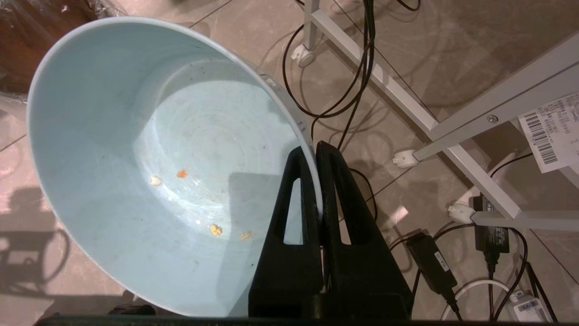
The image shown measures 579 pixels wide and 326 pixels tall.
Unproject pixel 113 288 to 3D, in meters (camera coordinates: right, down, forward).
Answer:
(-0.386, 0.266, 0.626)

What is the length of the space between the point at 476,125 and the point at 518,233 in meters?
0.385

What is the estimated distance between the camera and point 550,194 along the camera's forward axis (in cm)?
65.8

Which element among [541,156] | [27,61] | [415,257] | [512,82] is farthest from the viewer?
[415,257]

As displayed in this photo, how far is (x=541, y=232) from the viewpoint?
646 mm

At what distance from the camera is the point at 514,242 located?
637 mm

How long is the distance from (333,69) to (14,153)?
2.598ft

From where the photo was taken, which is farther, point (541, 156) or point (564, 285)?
point (564, 285)

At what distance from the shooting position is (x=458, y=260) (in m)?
0.629

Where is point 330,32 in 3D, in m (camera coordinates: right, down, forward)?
(0.075, -0.250, 0.547)

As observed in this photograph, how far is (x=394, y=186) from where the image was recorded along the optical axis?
25.48 inches

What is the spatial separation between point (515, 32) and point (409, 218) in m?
0.534

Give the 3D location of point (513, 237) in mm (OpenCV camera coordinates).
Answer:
(491, 159, 638)

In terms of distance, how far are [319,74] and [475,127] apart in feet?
1.286

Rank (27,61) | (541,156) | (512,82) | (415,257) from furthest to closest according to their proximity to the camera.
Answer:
(415,257), (27,61), (541,156), (512,82)

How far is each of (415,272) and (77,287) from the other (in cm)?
73.5

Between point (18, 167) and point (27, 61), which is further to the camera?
point (18, 167)

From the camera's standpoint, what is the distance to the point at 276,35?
722mm

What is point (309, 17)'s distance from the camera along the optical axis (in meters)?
0.560

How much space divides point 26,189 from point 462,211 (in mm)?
979

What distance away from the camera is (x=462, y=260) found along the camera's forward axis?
62.9 cm

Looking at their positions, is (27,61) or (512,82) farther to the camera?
(27,61)

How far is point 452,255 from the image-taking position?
0.630 m
